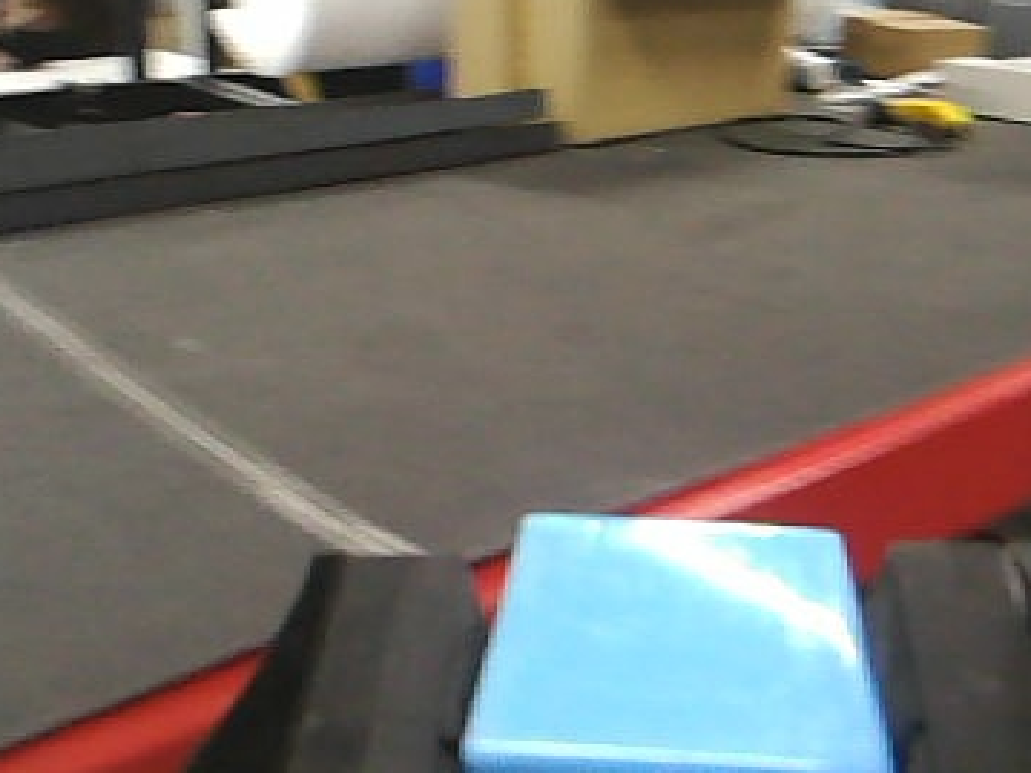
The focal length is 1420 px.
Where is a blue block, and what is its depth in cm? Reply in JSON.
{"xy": [679, 751], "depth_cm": 9.2}
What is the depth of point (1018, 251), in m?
1.305
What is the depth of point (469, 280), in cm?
117.1
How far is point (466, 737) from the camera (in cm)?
9.4
